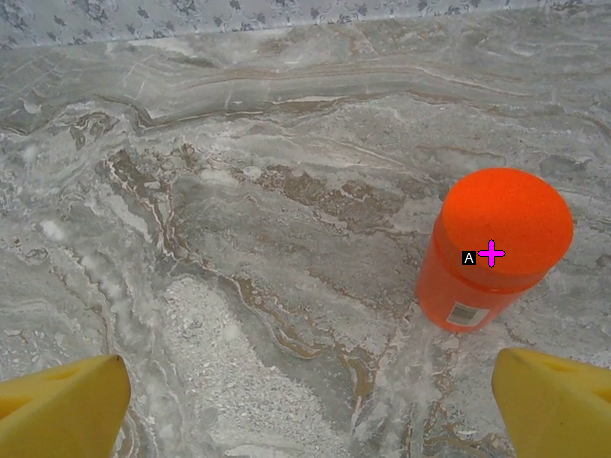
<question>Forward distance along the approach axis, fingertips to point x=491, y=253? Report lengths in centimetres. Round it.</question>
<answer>6 centimeters.</answer>
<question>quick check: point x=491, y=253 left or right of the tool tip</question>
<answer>Right.</answer>
